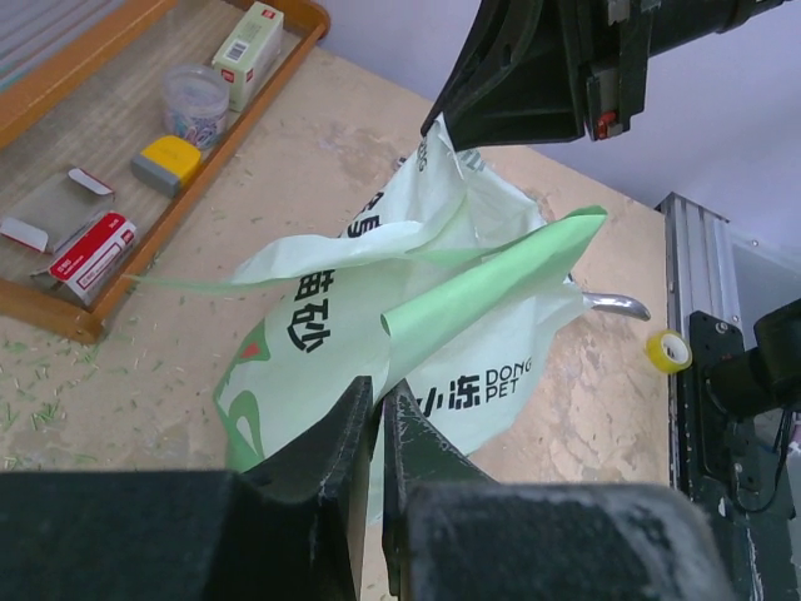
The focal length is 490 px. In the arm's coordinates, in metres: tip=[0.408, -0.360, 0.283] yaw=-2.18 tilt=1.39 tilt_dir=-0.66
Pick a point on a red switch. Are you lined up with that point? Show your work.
Red switch: pixel (606, 123)
Going straight down, the gripper lands at: (379, 386)
Offset right in the image ≈ 0.093 m
Offset up in the image ≈ 0.123 m
Image right, in the arm's axes = (cos(yaw), sin(yaw)) = (cos(-2.18), sin(-2.18)) = (-0.572, -0.820)
Image up, in the arm's axes = (-sin(yaw), cos(yaw)) = (0.820, -0.572)
Move = offset right × image right + offset up × image up = 0.093 × (-0.572, -0.820) + 0.123 × (0.820, -0.572) = (0.048, -0.147) m
Target = tip + move = (0.408, -0.360) + (0.048, -0.147) = (0.456, -0.507) m
Length of the move = √(0.048² + (-0.147)²) = 0.155 m
Lined up (within 0.02 m)? 0.155 ≥ 0.02, so no
